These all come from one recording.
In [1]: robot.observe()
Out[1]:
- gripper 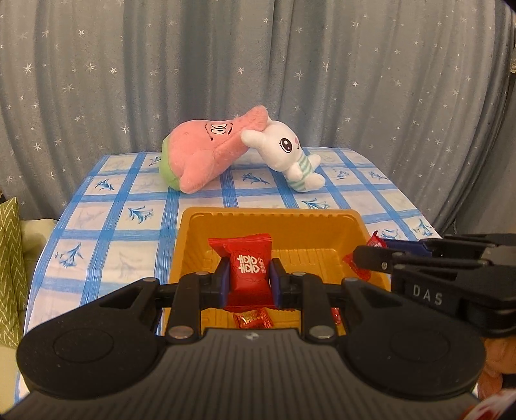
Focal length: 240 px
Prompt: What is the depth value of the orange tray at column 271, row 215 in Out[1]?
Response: 34.6 centimeters

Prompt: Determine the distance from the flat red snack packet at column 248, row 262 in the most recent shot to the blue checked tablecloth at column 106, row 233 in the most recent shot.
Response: 34.4 centimeters

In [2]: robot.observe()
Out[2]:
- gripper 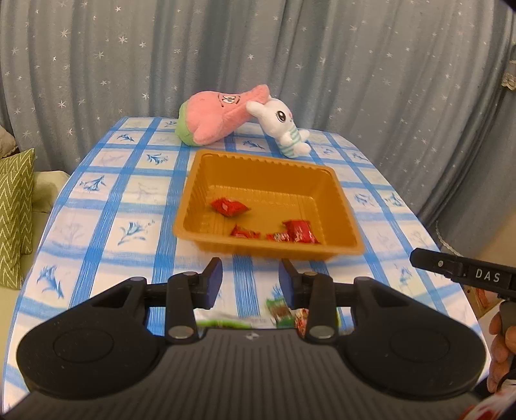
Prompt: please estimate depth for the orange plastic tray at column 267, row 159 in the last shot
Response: 44.9 centimeters

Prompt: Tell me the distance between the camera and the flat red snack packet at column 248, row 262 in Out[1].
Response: 14.2 centimeters

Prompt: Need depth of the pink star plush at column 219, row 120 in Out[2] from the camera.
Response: 52.2 centimeters

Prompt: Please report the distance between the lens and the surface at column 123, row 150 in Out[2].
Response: 52.3 centimeters

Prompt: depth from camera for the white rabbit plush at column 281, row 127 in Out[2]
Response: 53.9 centimeters

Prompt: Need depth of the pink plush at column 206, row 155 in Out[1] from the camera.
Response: 42.6 centimeters

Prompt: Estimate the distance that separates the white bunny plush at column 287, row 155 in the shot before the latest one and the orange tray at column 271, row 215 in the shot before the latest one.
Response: 14.5 centimeters

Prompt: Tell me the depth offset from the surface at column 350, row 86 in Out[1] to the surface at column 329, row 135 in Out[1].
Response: 10.7 centimeters

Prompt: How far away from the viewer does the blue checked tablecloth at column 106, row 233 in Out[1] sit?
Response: 37.1 centimeters

